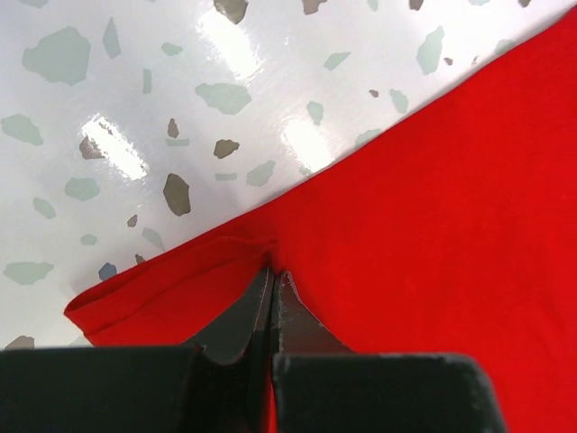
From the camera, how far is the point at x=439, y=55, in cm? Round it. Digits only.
18
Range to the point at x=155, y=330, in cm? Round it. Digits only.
18
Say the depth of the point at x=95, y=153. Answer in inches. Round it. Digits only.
6
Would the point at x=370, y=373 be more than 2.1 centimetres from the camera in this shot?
yep
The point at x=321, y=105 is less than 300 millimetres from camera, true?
yep
